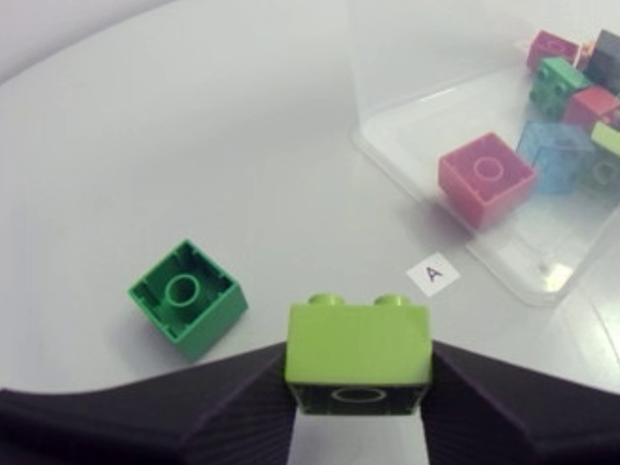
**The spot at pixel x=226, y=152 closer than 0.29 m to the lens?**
Yep

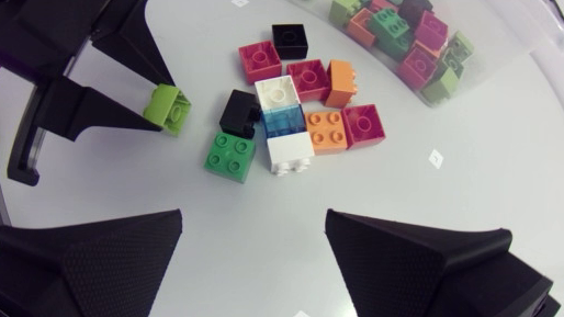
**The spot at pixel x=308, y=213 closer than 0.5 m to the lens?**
Yep

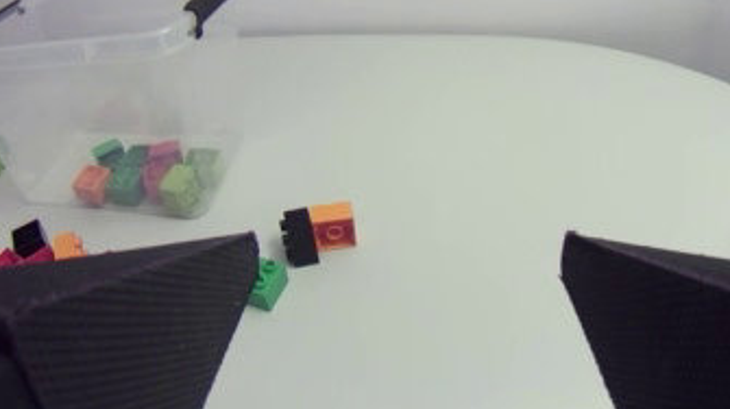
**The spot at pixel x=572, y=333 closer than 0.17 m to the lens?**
Nope

